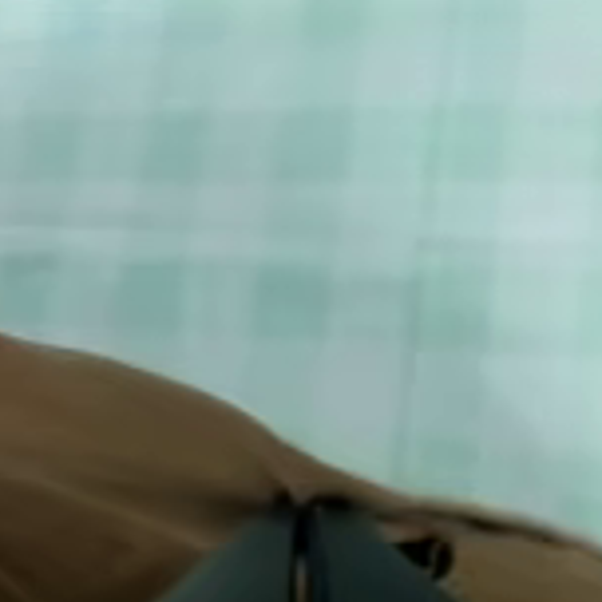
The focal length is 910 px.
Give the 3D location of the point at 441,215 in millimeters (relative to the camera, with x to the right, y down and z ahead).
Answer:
(69, -42, 446)

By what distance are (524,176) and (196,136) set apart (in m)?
0.179

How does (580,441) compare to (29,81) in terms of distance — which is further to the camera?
(29,81)

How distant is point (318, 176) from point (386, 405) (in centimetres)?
12.6

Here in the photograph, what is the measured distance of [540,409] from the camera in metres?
0.409

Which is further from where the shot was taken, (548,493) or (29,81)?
(29,81)

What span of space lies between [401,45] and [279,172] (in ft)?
0.297

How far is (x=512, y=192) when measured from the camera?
0.438 metres

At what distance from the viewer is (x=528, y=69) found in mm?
449

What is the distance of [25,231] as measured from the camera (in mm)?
525

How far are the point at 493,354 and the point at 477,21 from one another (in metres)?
0.171

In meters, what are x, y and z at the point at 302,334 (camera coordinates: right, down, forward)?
(0.001, 0.017, 0.455)

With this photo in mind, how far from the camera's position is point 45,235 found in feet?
1.705

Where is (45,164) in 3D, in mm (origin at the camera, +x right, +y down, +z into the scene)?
(-149, -79, 531)

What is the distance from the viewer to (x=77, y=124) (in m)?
0.530

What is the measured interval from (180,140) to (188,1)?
0.084m

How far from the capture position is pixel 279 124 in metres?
0.488

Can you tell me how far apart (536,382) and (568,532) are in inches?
2.66

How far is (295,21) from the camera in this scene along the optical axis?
0.500m

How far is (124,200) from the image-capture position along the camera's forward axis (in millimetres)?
508
